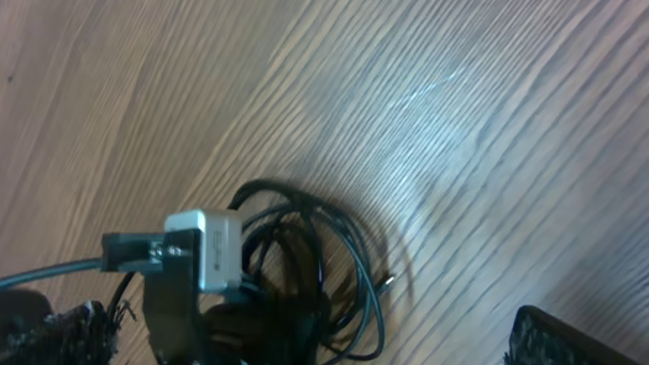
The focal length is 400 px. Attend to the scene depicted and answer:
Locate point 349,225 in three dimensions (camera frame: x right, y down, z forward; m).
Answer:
(0.019, 0.033, 0.306)

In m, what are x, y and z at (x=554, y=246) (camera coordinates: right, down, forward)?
(0.143, 0.040, 0.251)

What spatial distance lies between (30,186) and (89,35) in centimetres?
19.7

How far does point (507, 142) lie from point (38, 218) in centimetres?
50.1

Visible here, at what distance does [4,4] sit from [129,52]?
0.225 metres

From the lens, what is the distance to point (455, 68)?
0.881 ft

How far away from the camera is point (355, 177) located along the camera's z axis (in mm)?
302

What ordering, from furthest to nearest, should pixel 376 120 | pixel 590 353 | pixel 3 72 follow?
1. pixel 3 72
2. pixel 376 120
3. pixel 590 353

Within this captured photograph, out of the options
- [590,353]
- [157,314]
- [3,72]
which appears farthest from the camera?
[3,72]

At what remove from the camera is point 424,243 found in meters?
0.284

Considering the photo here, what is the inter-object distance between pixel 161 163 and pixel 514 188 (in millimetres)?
304

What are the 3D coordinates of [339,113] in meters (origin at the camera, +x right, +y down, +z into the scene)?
(0.011, -0.053, 0.304)

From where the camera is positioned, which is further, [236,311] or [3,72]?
[3,72]

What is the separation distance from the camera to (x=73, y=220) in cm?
43.7

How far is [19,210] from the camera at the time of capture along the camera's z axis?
0.478 m

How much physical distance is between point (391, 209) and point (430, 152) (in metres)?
0.049

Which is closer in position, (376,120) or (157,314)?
(157,314)

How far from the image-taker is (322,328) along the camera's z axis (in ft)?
0.966

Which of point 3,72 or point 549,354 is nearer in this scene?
point 549,354

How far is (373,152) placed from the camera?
29.5 centimetres

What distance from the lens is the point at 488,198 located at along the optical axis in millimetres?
265

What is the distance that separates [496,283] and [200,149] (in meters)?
0.262

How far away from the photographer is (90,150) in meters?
0.420
